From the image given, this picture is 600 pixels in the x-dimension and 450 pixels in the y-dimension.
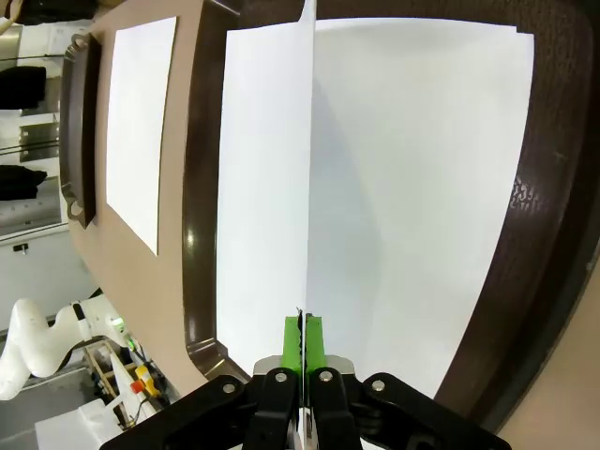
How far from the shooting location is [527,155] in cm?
13.4

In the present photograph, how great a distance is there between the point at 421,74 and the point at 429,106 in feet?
0.061

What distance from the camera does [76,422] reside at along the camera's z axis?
1.015m

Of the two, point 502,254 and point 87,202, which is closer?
point 502,254

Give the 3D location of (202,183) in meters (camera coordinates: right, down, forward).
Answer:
(-0.087, -0.044, 0.285)

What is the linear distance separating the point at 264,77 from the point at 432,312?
7.79 inches

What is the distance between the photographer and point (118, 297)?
59.9 cm

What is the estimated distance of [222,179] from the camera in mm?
283

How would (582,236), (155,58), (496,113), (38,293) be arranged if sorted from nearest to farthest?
(582,236) < (496,113) < (155,58) < (38,293)

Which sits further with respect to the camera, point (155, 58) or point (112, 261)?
point (112, 261)

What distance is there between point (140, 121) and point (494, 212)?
1.355ft

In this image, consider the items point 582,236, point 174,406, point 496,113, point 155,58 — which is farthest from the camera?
point 155,58

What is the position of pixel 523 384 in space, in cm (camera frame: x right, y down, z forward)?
(12.4, 8.4, 14.8)

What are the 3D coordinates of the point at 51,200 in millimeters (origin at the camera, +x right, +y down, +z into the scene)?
(-3142, -426, 3399)

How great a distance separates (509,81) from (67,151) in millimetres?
921

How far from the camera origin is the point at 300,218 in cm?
23.8

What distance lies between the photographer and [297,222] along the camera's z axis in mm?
240

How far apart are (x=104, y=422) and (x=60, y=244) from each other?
364.1 cm

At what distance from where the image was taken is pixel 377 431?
9.0cm

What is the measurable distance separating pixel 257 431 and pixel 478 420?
0.551 feet

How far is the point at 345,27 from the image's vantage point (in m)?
0.182

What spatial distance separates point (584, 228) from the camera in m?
0.118

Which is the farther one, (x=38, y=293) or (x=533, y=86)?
(x=38, y=293)
